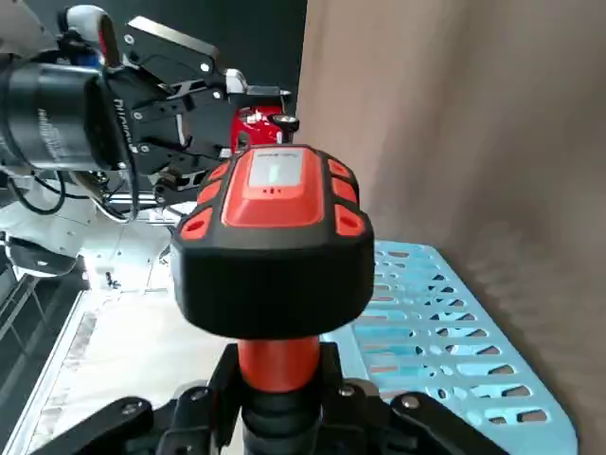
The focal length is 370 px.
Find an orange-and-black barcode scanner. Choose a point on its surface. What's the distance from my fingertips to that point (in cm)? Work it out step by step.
Where the fingertips would meet: at (284, 357), depth: about 15.6 cm
Orange-and-black barcode scanner: at (274, 238), depth: about 11.1 cm
Ahead = object depth - fingertip depth = 11.1 - 15.6 = -4.5 cm
Right of the fingertips: about -0.1 cm
Down from the fingertips: about -5.2 cm
Straight-line distance = sqrt(ahead^2 + right^2 + down^2) = sqrt((-4.5)^2 + (-0.1)^2 + (-5.2)^2) = 6.9 cm
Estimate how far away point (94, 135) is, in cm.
25.9
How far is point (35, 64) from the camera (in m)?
0.249
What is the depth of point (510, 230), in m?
0.323
